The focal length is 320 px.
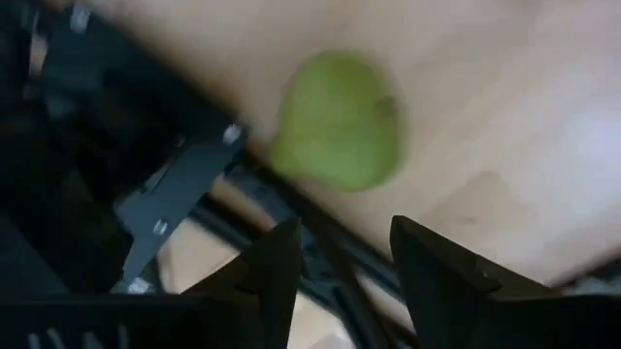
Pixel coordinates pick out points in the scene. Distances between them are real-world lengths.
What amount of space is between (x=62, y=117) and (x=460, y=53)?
0.254m

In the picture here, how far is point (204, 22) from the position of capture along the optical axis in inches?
7.88

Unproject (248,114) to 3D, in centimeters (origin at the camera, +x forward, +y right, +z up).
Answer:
(23.0, -4.7, 4.6)

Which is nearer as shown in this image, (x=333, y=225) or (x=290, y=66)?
(x=290, y=66)

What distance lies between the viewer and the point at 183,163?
21.6cm

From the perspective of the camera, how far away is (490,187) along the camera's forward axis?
0.257 meters

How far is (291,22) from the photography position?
0.199 m

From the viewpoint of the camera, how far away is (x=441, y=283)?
0.228 feet

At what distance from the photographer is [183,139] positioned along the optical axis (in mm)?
211

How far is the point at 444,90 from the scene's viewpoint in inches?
8.57

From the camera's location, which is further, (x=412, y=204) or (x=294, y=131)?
(x=412, y=204)

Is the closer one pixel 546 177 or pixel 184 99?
pixel 184 99

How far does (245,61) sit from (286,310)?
176 mm

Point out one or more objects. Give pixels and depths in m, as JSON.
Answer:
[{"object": "green apple", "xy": [338, 121], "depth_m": 0.202}]

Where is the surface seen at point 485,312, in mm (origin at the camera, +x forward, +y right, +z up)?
(55, 30, -24)

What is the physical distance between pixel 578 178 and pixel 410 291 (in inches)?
9.84

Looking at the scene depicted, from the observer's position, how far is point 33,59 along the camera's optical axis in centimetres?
19.6

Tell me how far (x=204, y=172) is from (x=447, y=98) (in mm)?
180
